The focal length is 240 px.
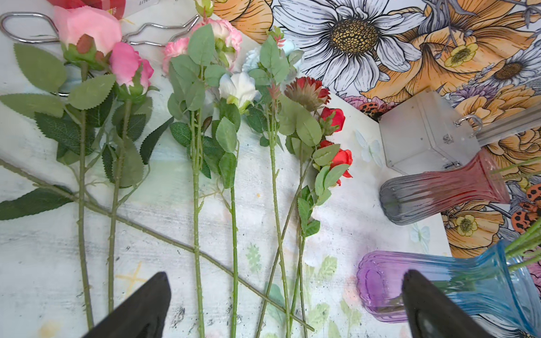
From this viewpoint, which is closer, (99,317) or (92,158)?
(99,317)

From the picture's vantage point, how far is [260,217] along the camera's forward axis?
0.364 m

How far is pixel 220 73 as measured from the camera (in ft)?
1.123

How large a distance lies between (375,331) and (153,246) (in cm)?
38.3

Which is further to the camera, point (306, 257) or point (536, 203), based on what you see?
point (536, 203)

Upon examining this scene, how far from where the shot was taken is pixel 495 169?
0.416 metres

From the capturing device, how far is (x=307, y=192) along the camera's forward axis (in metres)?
0.432

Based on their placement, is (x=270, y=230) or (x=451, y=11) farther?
(x=451, y=11)

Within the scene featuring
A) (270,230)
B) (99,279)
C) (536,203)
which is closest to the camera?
(99,279)

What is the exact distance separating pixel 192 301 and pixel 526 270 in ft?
1.398

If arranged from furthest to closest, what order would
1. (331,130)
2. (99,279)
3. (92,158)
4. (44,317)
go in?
(331,130) > (92,158) > (99,279) > (44,317)

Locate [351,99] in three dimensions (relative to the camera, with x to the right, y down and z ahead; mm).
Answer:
(229, -184, 639)

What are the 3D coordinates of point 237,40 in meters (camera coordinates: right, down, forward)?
(-0.051, -0.189, 0.363)

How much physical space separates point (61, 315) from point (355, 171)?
1.641 feet

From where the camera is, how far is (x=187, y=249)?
11.61 inches

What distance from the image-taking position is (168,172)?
1.036 feet

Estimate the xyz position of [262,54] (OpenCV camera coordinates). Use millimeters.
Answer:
(-12, -185, 400)

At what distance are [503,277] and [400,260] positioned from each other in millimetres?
143

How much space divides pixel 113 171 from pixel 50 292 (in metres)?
0.111

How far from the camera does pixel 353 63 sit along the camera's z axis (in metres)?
0.538

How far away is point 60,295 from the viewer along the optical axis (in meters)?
0.231

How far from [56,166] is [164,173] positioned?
0.099 m

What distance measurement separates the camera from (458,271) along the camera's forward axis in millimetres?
313
